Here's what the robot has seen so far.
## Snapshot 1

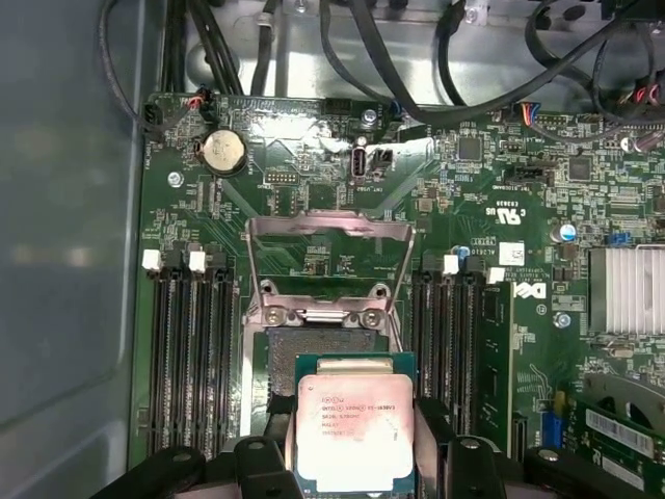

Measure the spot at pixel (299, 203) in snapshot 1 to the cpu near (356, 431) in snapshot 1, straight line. 0.108 meters
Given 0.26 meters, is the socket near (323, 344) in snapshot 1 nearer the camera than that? Yes
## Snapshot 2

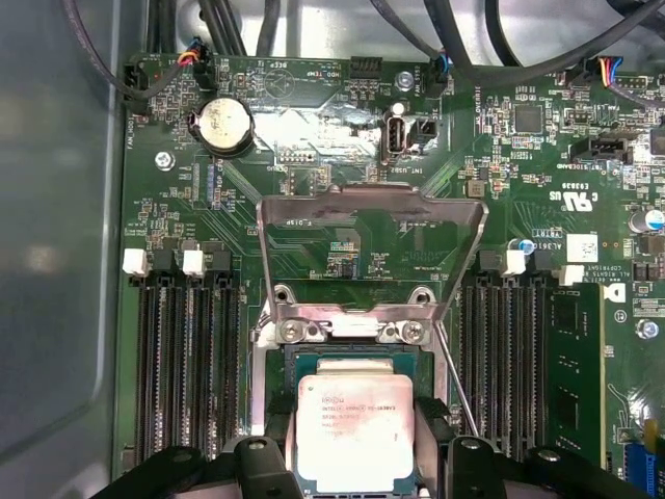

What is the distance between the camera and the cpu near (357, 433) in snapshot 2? 0.151 meters
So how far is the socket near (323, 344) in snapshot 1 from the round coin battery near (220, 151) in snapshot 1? 0.105 meters
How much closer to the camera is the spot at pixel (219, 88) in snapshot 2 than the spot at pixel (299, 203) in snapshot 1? 0.040 meters
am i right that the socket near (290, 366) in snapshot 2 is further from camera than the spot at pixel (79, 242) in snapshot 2 Yes
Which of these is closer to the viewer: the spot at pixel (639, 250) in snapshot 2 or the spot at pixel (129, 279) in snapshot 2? The spot at pixel (129, 279) in snapshot 2
